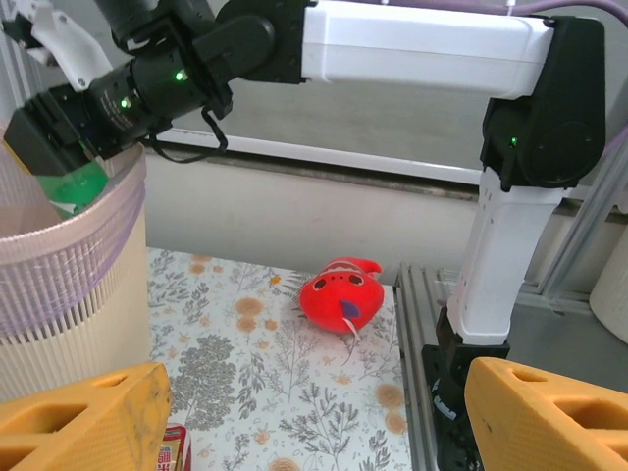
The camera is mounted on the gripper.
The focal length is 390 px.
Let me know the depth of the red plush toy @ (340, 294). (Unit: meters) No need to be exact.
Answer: 0.58 m
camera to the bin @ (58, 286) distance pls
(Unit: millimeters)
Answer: 294 mm
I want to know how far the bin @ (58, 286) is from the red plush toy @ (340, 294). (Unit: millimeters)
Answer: 373 mm
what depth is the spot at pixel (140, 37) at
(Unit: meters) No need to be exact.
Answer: 0.28 m
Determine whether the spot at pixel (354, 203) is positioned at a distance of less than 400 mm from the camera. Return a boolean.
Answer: False
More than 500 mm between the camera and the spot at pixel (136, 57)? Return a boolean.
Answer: False
